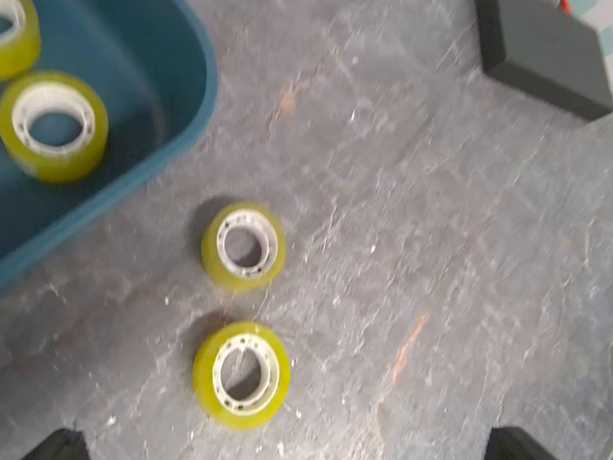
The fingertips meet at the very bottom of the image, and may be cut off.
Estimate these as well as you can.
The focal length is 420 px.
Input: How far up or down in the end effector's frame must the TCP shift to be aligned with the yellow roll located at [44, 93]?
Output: The gripper should go 0.046m up.
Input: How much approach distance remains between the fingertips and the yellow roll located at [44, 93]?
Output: Roughly 0.151m.
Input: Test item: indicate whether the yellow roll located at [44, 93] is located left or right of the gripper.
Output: Left, judging by the image.
